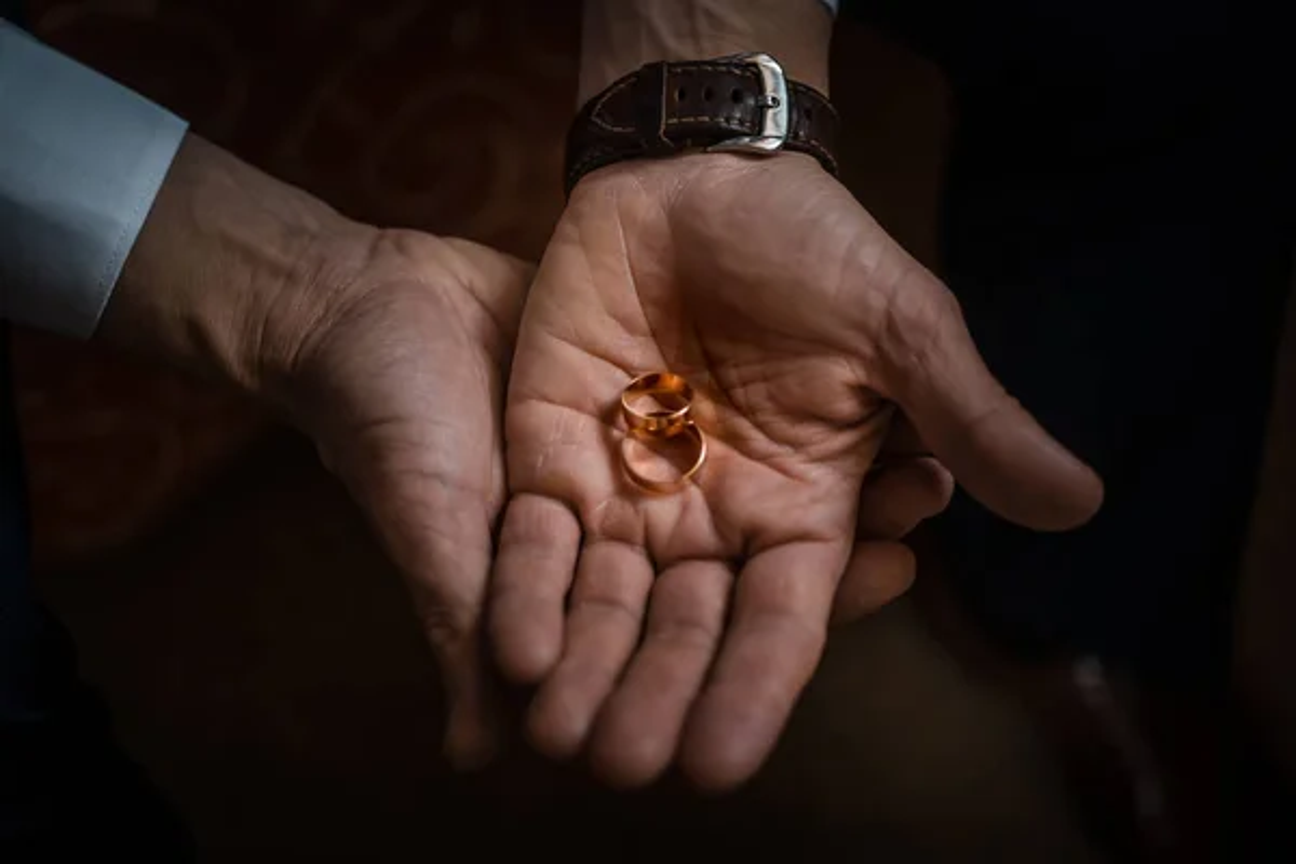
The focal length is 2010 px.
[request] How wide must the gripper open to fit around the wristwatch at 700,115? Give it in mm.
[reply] 22 millimeters
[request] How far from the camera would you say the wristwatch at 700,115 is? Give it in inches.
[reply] 20 inches
